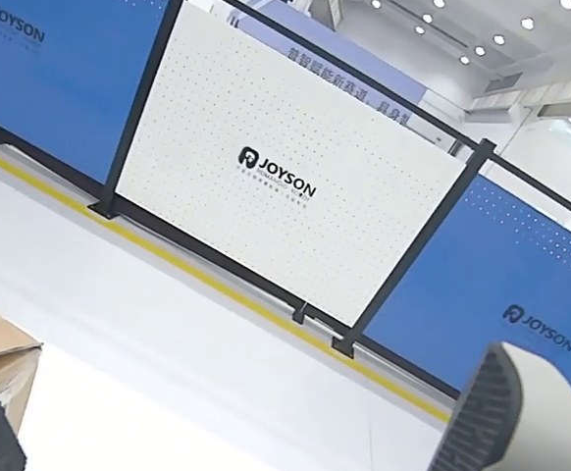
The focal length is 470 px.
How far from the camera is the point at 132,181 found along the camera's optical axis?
2415 mm

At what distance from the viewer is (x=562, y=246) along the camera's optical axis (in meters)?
2.200

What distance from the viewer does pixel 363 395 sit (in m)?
2.110

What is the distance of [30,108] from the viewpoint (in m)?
2.380

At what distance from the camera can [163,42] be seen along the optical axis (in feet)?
7.421

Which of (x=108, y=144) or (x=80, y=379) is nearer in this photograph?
(x=80, y=379)

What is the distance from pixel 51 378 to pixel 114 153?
2081 millimetres

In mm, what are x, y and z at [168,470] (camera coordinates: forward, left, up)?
(435, 121, -236)

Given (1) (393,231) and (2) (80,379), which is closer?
(2) (80,379)

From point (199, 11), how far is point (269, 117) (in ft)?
1.749

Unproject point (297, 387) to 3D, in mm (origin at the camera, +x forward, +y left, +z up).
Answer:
(1892, -29, -637)

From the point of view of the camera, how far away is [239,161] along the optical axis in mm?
2337

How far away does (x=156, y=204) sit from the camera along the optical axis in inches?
95.63

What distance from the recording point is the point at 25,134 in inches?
94.75

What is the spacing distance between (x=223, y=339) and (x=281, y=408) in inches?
15.37

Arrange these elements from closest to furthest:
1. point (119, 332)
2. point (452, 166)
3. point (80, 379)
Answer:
point (80, 379), point (119, 332), point (452, 166)

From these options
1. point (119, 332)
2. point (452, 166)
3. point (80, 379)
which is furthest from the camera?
point (452, 166)

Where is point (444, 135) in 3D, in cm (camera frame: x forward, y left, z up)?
(225.4, -67.7, 41.3)

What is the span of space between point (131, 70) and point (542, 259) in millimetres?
2050

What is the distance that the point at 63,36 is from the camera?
229.3 cm

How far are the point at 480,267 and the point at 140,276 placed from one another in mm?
1546

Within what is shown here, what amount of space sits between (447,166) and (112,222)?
5.225ft
